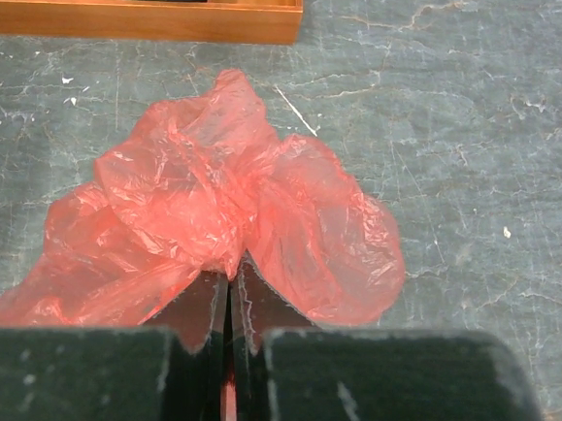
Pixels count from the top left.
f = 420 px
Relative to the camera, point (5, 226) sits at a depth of 34.6 cm.
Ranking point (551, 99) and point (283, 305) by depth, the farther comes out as point (551, 99).
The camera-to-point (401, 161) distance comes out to 42.3 cm.
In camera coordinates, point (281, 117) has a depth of 41.7 cm.
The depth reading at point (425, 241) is 40.2 cm.
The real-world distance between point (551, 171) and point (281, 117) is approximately 27.3 cm.
